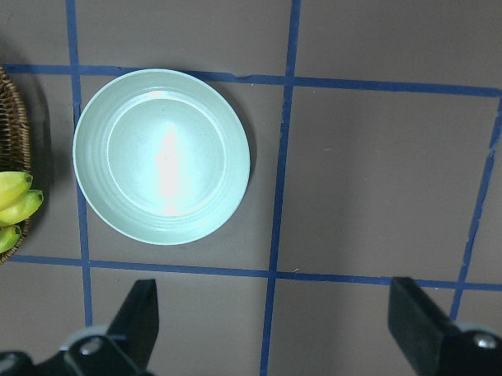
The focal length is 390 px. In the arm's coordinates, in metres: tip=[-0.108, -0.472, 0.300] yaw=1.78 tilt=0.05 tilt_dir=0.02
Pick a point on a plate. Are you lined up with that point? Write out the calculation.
Plate: at (161, 150)
Spot straight below the gripper: (262, 161)
Gap right in the image ≈ -0.118 m
Gap up in the image ≈ 0.015 m
Image right, in the arm's axes = (cos(yaw), sin(yaw)) = (cos(1.78), sin(1.78)) = (-0.208, 0.978)
Image up, in the arm's axes = (-sin(yaw), cos(yaw)) = (-0.978, -0.208)
Move = gap right × image right + gap up × image up = -0.118 × (-0.208, 0.978) + 0.015 × (-0.978, -0.208) = (0.010, -0.119) m
Target = tip + move = (-0.108, -0.472) + (0.010, -0.119) = (-0.098, -0.591) m
Length of the move = √(0.010² + (-0.119)²) = 0.119 m
Lined up (within 0.02 m)? 0.119 ≥ 0.02, so no
